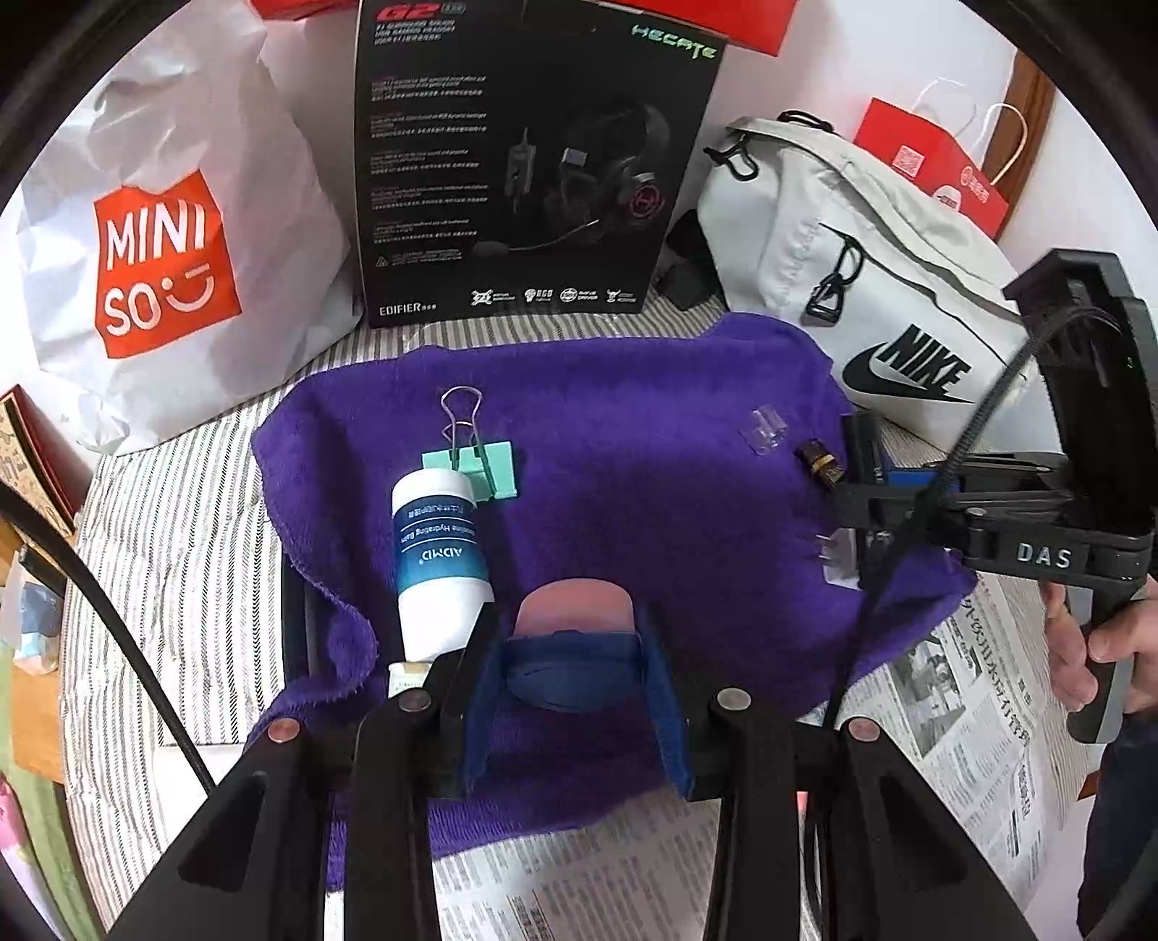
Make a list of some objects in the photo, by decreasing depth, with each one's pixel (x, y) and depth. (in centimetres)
1. clear plastic piece: [766, 431], 24.0 cm
2. purple towel: [667, 471], 23.5 cm
3. white Nike bag: [803, 226], 23.0 cm
4. clear plastic piece: [838, 551], 20.7 cm
5. mint green binder clip: [489, 467], 20.0 cm
6. white bottle: [442, 585], 14.6 cm

